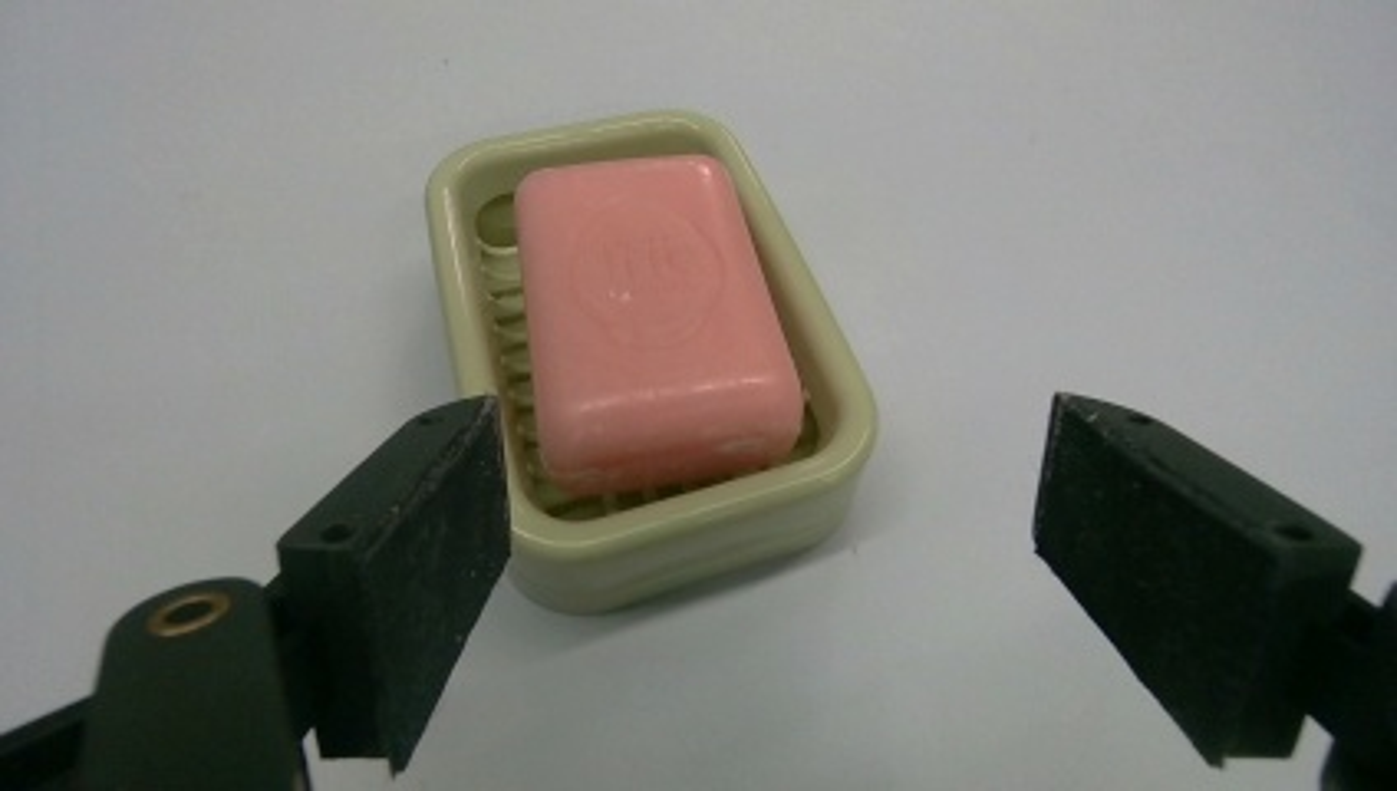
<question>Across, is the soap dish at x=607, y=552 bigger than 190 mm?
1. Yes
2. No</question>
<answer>2</answer>
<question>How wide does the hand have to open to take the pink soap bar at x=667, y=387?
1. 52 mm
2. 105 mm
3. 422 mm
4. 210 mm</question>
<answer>1</answer>
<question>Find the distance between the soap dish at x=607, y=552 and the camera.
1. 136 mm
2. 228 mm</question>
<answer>1</answer>
